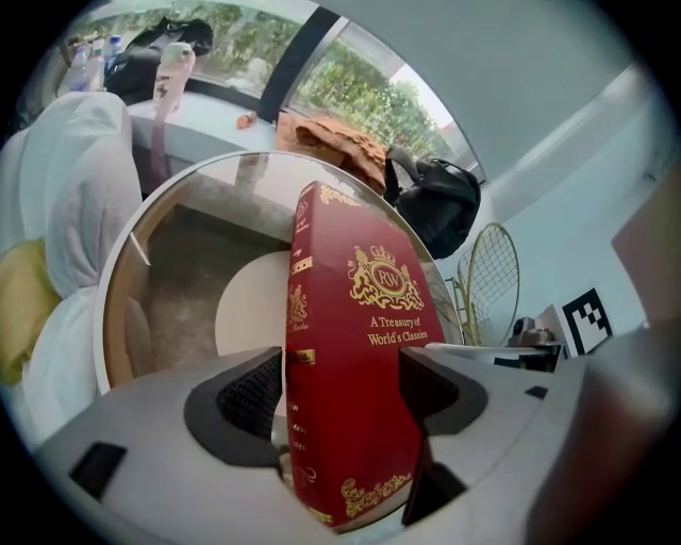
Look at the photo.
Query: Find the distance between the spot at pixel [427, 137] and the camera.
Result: 60.2cm, roughly.
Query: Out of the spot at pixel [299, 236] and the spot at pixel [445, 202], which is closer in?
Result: The spot at pixel [299, 236], by the look of it.
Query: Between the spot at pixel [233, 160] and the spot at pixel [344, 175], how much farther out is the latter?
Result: Something like 18.5cm.
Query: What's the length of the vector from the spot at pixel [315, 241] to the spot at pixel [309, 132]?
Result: The distance is about 39.4cm.
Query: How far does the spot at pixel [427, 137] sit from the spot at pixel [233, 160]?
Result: Roughly 86.4cm in a straight line.
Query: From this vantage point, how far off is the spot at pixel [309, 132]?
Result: About 33.5cm.
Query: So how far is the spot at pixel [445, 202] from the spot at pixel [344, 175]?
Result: About 34.2cm apart.
